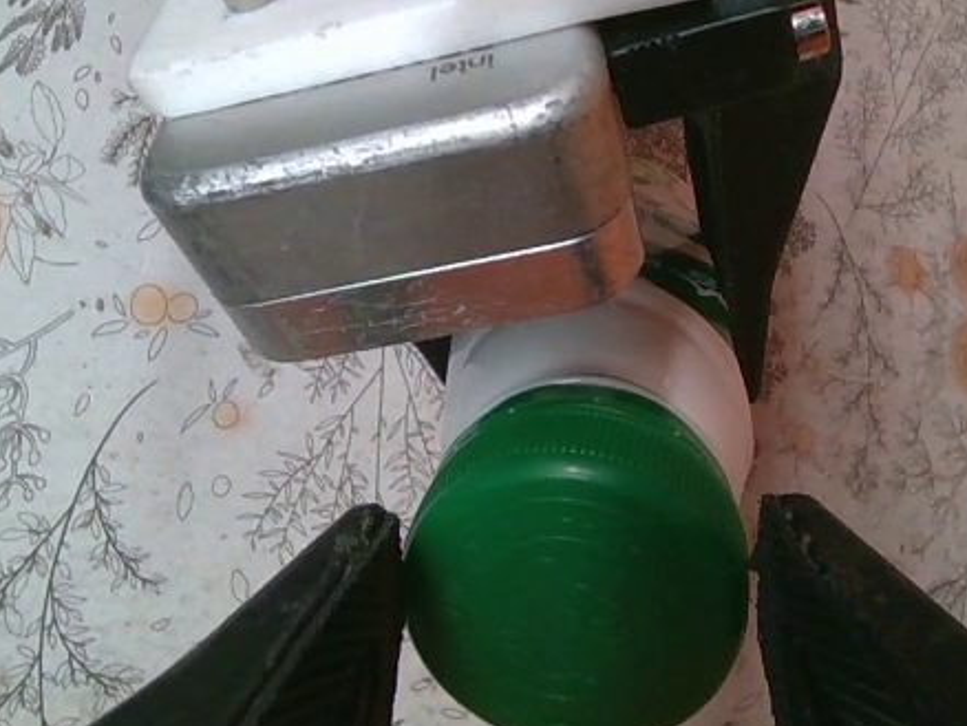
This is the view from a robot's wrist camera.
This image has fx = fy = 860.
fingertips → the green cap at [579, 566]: 0.4 centimetres
